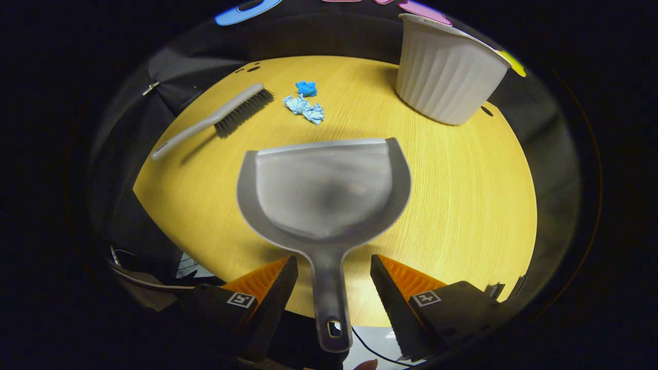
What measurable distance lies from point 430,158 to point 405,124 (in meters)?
0.081

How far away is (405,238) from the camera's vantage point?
17.4 cm

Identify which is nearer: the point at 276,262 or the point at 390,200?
the point at 276,262

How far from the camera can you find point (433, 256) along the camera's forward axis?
0.162 meters

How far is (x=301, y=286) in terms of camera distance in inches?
6.24

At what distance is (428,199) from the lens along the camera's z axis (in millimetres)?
191

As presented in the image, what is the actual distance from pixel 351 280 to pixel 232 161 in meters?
0.260

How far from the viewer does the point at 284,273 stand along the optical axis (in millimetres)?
111

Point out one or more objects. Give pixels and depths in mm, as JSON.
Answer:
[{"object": "dustpan", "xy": [324, 192], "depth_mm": 197}]

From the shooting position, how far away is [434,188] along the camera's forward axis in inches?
7.69

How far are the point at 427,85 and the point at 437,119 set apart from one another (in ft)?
0.280

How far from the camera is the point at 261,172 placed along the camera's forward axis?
21.0 cm

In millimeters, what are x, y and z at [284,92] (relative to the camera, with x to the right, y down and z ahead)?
(-100, -239, 292)

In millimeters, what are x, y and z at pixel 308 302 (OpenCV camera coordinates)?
(-25, 154, 150)

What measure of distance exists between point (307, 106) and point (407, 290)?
0.312 metres

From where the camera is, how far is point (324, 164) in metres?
0.208

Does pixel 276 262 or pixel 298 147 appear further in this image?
pixel 298 147
